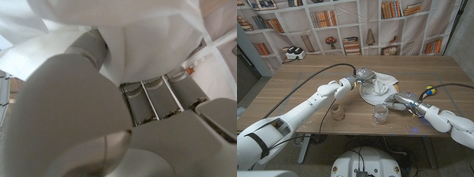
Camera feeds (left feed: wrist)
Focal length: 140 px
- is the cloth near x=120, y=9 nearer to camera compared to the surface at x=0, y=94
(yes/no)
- yes
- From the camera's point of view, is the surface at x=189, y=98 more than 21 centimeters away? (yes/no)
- no
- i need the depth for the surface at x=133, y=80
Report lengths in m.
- 0.11 meters
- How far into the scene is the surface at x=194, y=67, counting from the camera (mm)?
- 500 millimeters
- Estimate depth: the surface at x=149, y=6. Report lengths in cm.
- 9 centimeters
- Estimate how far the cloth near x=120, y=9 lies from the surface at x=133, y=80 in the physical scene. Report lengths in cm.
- 5 centimeters
